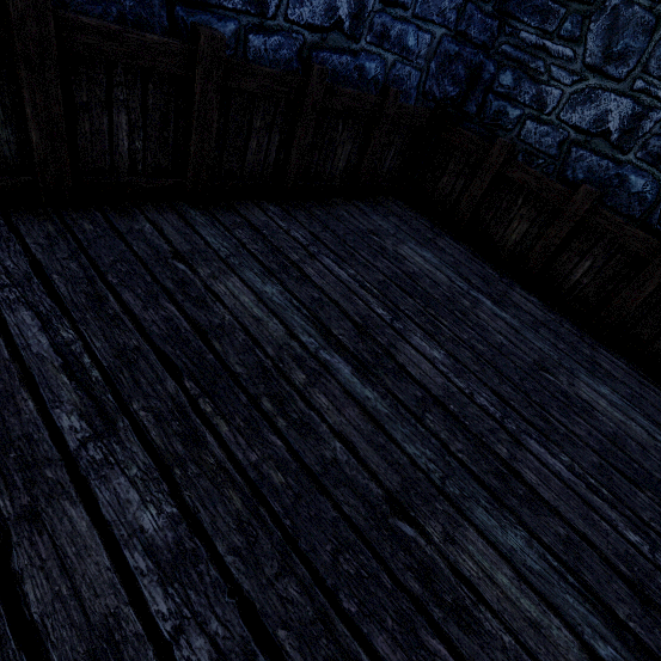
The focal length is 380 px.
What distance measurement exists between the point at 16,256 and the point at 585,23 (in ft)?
16.6

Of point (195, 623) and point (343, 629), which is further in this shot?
point (343, 629)

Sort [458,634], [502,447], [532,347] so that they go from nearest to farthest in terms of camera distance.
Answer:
[458,634], [502,447], [532,347]

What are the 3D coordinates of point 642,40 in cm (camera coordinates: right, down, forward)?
(278, -257, 347)

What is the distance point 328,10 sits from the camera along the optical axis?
2.98 m

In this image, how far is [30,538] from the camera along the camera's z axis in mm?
1200

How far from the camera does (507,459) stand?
214cm

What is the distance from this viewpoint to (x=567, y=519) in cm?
195

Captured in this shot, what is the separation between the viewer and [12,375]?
159 centimetres

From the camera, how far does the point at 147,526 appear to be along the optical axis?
1325 mm

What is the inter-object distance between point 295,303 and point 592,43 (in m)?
3.88

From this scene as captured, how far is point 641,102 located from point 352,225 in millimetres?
2862

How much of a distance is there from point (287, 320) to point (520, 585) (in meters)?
1.80

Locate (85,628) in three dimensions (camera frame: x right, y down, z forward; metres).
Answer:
(-0.71, 0.86, 1.08)

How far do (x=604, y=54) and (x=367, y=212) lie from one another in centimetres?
259

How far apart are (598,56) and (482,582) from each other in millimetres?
4649

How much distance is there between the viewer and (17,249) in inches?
83.8

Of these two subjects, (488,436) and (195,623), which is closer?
(195,623)

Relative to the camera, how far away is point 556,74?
3.96 meters

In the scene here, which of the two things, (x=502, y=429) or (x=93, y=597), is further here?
(x=502, y=429)

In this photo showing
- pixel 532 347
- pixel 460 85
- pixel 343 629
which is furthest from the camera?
pixel 460 85

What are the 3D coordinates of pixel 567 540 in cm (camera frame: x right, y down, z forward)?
(120, 106, 184)

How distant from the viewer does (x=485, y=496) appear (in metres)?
1.89
